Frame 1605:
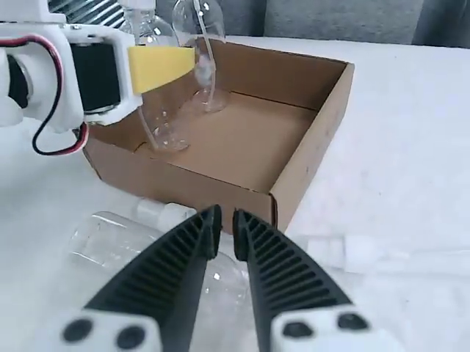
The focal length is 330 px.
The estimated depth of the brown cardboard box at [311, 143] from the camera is 21 cm.
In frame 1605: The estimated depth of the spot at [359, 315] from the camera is 8 cm.
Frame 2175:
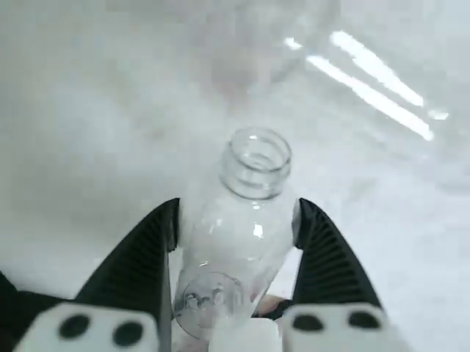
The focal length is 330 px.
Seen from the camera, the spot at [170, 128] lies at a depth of 15 cm.
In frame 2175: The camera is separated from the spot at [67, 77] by 14 cm.
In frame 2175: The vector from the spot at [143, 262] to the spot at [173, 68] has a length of 8 cm.
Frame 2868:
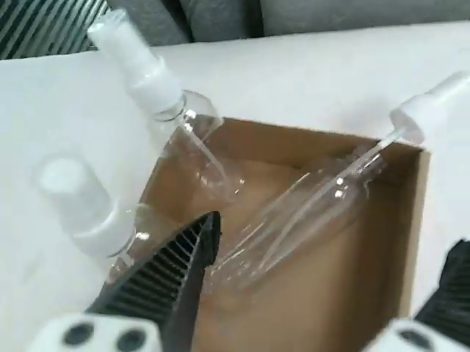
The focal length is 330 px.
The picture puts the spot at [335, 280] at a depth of 23 cm.
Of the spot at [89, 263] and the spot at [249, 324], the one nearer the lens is the spot at [249, 324].
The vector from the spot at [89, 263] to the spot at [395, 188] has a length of 26 cm.
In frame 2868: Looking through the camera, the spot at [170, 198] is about 26 cm away.
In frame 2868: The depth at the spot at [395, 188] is 24 cm.
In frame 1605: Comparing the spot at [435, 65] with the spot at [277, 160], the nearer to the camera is the spot at [277, 160].
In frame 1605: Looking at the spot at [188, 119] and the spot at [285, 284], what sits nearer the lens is the spot at [285, 284].
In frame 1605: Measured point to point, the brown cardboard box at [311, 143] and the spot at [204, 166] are 10 cm apart.
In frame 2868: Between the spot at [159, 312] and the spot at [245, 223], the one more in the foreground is the spot at [159, 312].
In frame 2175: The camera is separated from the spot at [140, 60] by 13 cm.
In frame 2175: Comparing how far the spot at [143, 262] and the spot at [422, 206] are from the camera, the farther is the spot at [422, 206].
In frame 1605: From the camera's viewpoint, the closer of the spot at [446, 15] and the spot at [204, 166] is the spot at [204, 166].
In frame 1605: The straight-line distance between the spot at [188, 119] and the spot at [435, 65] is 28 cm.
